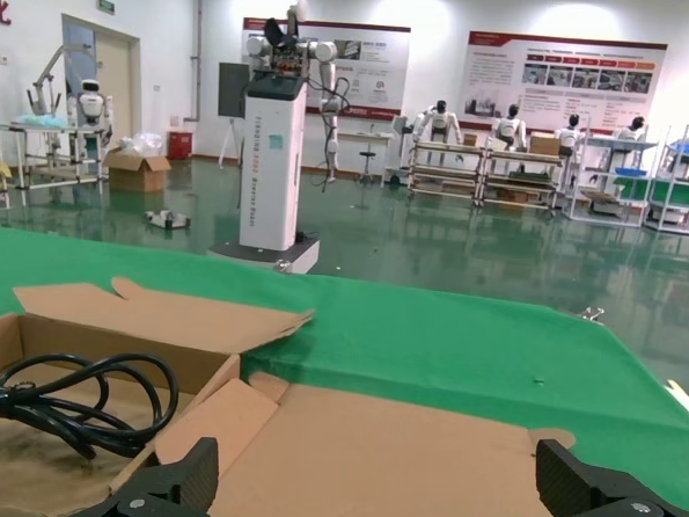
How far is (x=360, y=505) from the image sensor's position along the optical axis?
31.1 centimetres

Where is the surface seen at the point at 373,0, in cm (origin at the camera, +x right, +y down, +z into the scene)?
(40.7, -363.0, 636.9)

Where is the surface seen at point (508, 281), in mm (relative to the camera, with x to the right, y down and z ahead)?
(1249, 172, 3445)

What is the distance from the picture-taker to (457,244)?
167.66 inches

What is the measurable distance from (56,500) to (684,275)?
4.946 m

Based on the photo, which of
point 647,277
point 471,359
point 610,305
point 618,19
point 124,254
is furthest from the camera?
point 618,19

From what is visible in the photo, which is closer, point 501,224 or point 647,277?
point 647,277

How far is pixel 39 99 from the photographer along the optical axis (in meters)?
5.158

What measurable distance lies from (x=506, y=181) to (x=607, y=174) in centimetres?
121.7

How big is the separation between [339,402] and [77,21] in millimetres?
6657

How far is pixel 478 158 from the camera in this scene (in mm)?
6345

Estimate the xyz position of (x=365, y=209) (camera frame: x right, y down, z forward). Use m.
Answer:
(0.240, -0.568, 5.261)

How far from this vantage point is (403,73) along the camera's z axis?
21.294 ft

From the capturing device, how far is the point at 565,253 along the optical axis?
4.316 meters

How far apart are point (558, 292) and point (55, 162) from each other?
523.4 centimetres

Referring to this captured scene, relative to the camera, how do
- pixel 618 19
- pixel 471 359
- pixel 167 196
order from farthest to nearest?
pixel 618 19 > pixel 167 196 > pixel 471 359

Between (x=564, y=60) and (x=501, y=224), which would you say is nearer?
(x=501, y=224)

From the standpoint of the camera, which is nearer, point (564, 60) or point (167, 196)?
point (167, 196)

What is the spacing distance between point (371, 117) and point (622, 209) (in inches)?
144.79

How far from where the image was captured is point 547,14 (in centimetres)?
604.1

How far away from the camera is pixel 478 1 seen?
615.5 centimetres

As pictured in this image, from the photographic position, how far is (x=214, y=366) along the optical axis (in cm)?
43.5

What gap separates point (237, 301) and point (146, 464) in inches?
15.32
